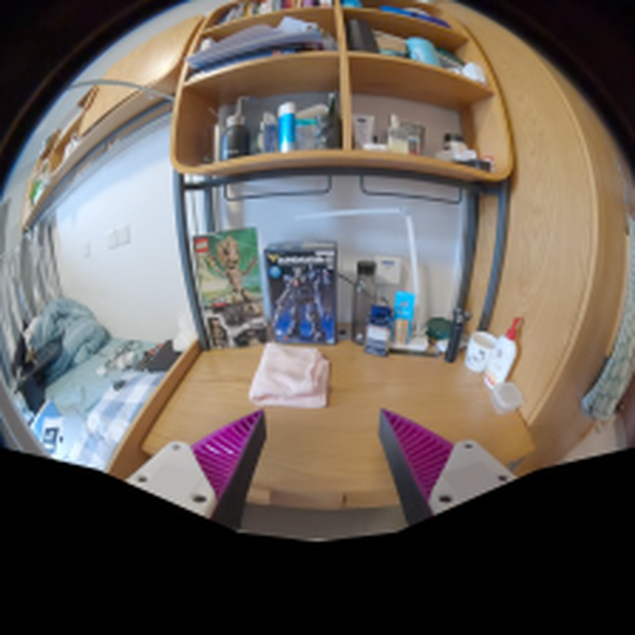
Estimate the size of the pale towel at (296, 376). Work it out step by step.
Real size ≈ 17.9 cm
Edge pixels: (257, 373), (328, 379)
Apparent size = √((328 - 257)² + (379 - 373)²) = 71 px
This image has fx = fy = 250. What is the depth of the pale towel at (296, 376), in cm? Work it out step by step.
Distance = focal length · real size / apparent size = 250 · 17.9 / 71 = 63.0 cm
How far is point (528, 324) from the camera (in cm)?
44.5
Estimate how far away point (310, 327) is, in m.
0.76
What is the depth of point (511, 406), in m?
0.43
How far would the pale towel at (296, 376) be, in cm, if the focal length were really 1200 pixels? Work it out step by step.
Distance = focal length · real size / apparent size = 1200 · 17.9 / 71 = 302.5 cm
